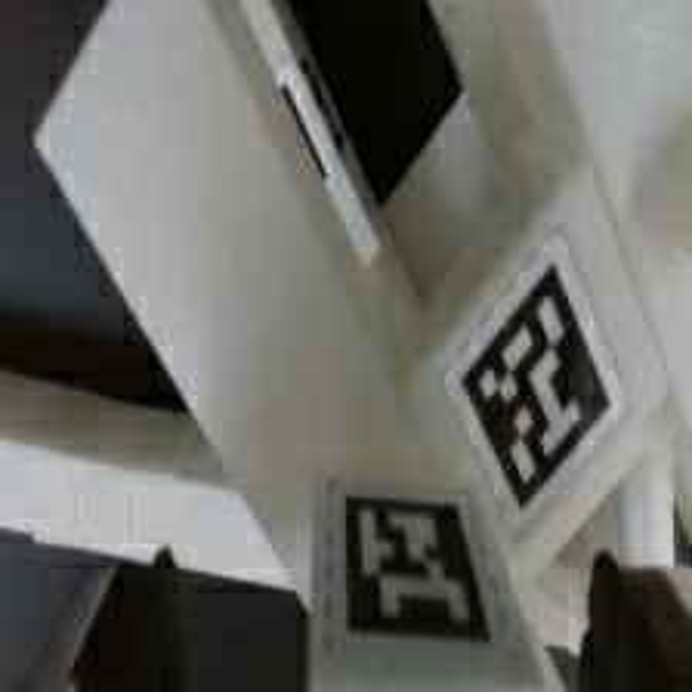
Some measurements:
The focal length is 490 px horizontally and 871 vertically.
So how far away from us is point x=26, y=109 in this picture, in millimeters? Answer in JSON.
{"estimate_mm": 181}
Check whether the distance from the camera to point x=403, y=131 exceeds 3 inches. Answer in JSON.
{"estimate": true}
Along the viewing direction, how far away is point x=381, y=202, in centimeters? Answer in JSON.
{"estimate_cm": 18.4}
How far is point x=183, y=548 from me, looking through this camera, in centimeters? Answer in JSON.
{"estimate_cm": 18.2}
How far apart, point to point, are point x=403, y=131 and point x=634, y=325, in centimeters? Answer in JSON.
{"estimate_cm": 10.5}
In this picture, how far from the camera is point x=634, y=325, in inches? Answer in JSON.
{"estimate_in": 3.4}
